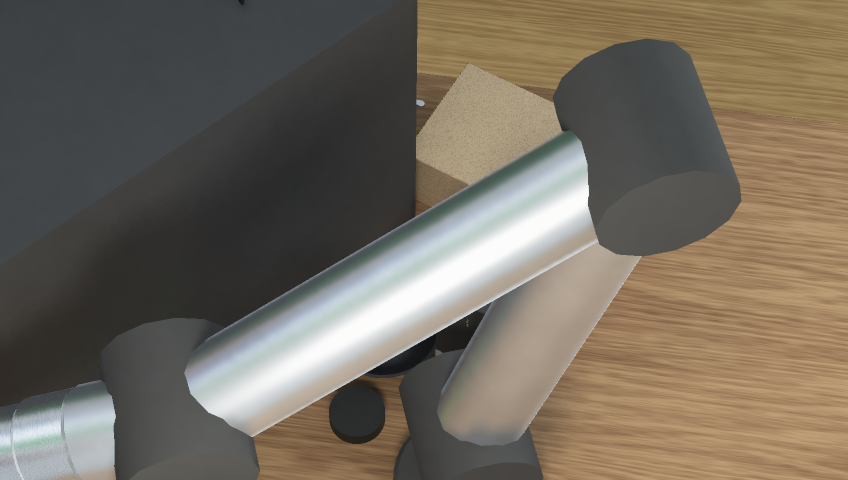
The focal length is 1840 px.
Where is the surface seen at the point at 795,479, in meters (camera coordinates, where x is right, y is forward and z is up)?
(0.332, 1.641, -0.214)

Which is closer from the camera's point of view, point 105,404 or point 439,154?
point 105,404

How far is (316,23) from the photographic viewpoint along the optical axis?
145.6cm

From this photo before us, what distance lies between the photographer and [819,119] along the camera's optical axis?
2.696 metres

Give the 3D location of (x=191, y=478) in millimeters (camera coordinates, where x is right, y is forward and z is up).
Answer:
(-160, 1264, -164)

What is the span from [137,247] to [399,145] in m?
0.294

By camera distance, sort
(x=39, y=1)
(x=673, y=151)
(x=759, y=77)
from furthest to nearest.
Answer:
(x=759, y=77), (x=39, y=1), (x=673, y=151)

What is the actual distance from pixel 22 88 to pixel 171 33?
4.88 inches

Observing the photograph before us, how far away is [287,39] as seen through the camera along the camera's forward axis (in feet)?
4.750

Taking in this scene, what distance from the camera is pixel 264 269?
1.630 m

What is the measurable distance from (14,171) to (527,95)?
22.47 inches

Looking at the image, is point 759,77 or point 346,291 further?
point 759,77

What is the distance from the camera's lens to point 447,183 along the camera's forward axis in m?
1.735

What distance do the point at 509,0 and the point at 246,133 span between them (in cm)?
141.3

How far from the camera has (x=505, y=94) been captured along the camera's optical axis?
1770mm

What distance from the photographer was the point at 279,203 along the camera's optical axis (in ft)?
5.135

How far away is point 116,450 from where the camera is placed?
4.149ft

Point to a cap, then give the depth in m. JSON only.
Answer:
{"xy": [357, 415], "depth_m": 1.652}
